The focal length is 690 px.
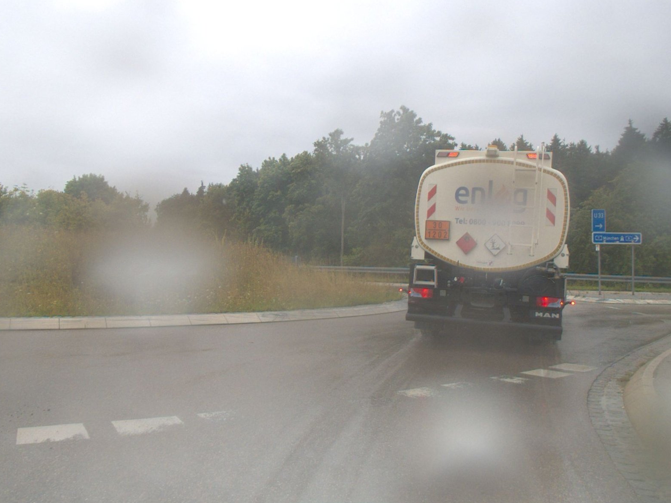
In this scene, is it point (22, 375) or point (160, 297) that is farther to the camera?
point (160, 297)

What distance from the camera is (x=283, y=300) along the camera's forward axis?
51.5 ft

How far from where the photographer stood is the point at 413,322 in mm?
11000

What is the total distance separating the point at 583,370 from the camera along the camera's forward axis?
34.3 ft

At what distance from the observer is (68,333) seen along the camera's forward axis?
1446 centimetres

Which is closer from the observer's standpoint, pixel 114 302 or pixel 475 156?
pixel 475 156

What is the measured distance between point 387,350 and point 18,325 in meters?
6.25

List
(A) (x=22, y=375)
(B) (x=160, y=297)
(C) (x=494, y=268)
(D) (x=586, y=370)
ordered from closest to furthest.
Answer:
(D) (x=586, y=370) < (C) (x=494, y=268) < (A) (x=22, y=375) < (B) (x=160, y=297)

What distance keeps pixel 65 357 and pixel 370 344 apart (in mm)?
7042

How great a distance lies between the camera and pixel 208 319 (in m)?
15.3

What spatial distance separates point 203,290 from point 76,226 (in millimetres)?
3016

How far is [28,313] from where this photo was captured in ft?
43.4

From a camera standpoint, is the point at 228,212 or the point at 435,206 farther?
the point at 228,212

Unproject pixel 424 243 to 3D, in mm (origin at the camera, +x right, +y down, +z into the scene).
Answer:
(1445, -120, 11188)

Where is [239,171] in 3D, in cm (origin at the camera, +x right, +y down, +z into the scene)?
(-216, -172, 1553)

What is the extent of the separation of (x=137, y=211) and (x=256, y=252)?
2778 mm

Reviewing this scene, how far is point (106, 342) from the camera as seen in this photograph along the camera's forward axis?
14648 mm

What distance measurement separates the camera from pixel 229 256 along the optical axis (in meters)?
15.5

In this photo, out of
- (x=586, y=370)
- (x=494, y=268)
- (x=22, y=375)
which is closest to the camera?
(x=586, y=370)

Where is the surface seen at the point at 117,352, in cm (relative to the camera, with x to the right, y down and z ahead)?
(-468, 207, 1472)

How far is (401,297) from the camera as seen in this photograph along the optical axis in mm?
11081

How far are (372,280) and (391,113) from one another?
2.58 meters

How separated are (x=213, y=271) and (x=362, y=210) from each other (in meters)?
5.44
